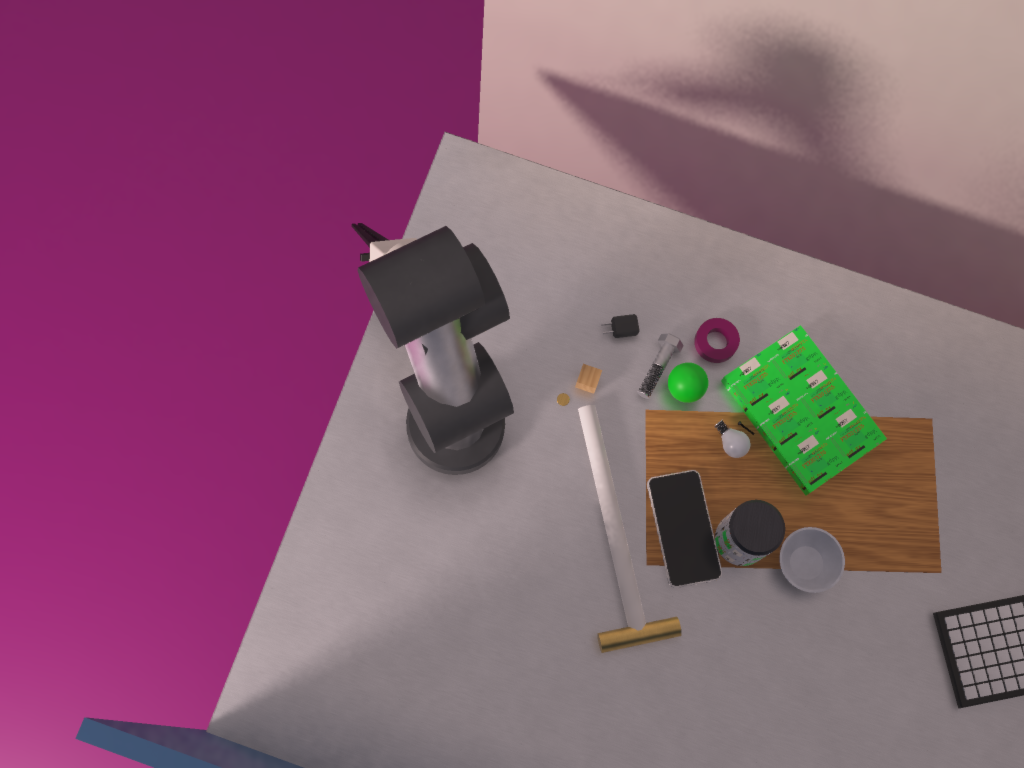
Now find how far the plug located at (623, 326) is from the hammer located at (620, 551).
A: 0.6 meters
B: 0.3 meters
B
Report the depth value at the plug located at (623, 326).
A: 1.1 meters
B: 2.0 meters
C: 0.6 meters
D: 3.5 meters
B
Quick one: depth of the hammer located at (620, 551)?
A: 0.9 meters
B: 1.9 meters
B
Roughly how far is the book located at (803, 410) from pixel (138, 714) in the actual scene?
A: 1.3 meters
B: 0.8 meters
A
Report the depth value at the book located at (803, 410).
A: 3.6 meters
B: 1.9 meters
B
